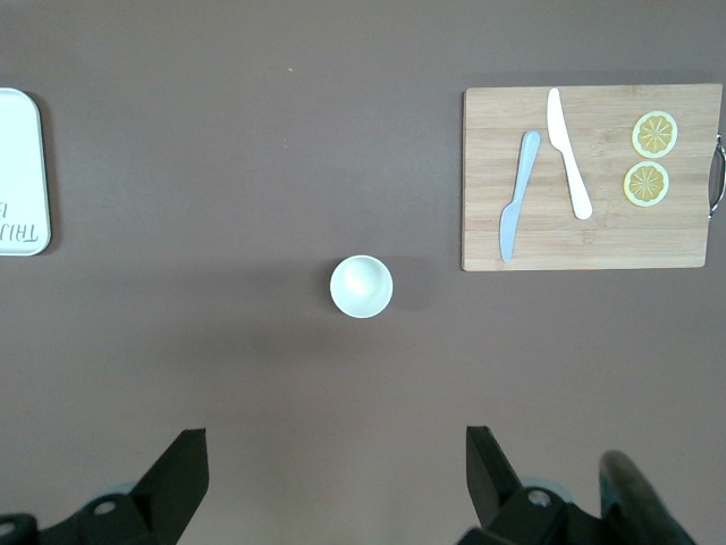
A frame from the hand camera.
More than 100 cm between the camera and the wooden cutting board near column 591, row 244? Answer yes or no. No
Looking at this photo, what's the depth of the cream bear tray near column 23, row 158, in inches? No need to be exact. Approximately 23 in.
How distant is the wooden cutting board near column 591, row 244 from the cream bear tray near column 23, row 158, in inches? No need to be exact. ~31 in
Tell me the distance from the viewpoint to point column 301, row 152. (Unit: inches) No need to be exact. Somewhere near 23 in.
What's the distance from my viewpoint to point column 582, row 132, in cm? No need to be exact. Maybe 58 cm.
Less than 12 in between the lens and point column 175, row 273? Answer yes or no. No
